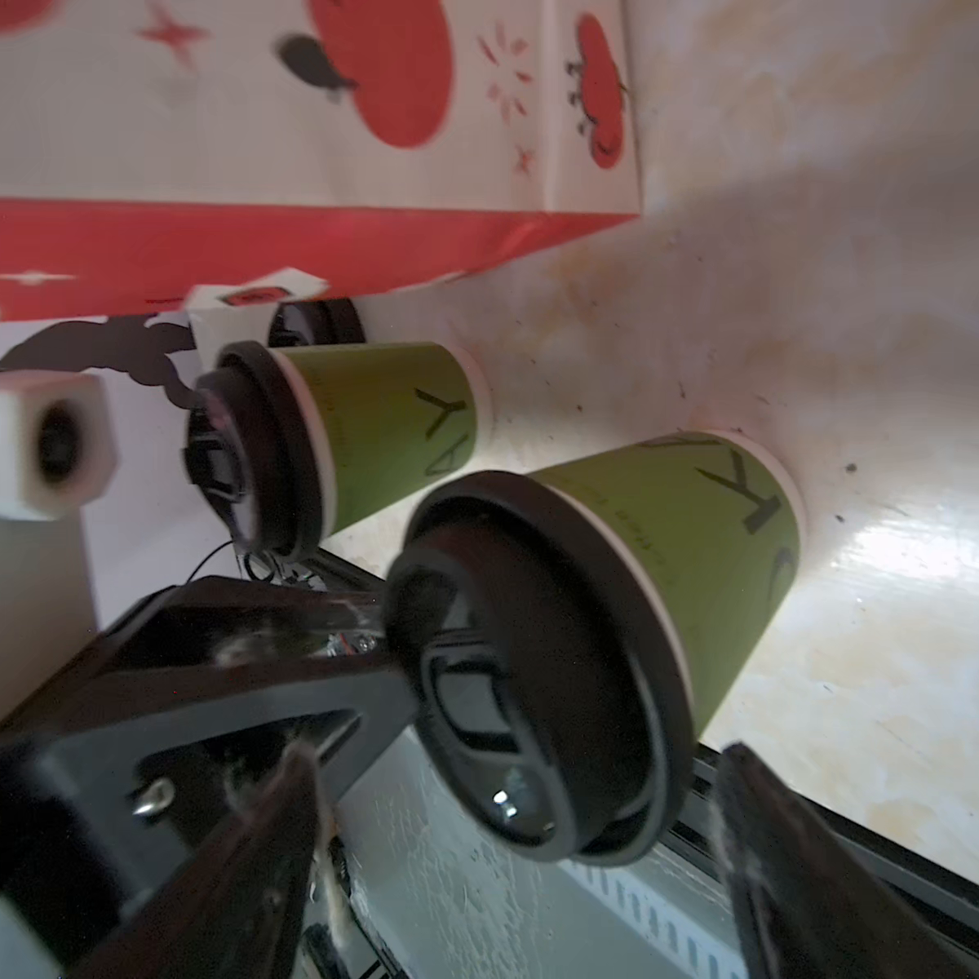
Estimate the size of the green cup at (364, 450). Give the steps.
Actual size ≈ 12.8 cm
Edge pixels: (184, 450), (476, 451)
Size in the image = sqrt((476 - 184)^2 + (451 - 450)^2) = 292 px
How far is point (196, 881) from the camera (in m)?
0.067
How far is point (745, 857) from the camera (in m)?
0.087
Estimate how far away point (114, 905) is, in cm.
13.3
